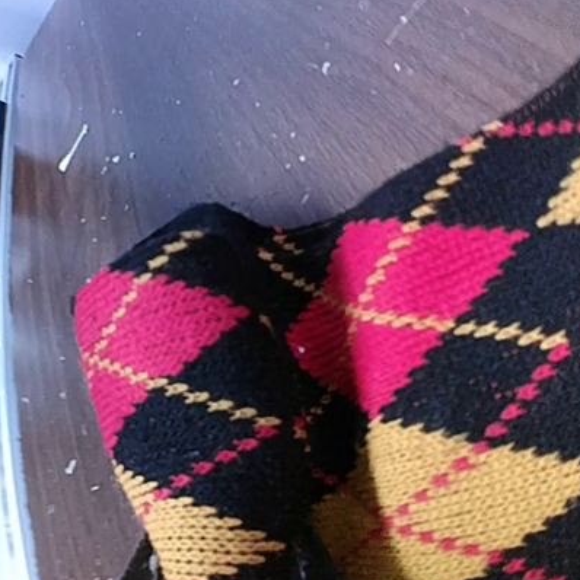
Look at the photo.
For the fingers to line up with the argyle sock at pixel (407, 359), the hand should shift 28 millimeters to the right.
